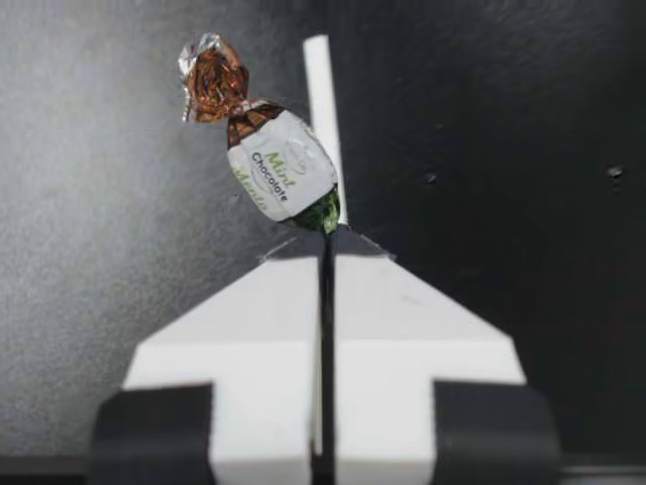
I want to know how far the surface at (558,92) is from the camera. about 9.2 in
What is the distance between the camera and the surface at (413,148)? about 9.4 in
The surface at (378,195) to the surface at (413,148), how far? about 0.9 in
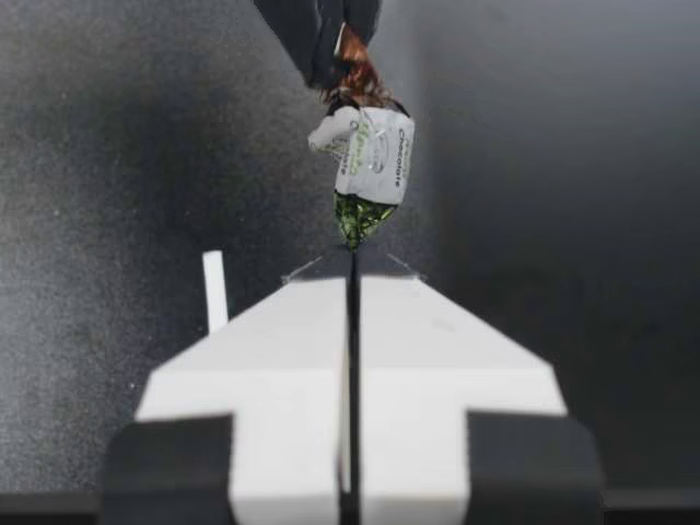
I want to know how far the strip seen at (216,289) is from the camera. about 12.9 in
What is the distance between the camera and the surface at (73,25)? about 13.3 in
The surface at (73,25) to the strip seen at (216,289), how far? about 5.8 in
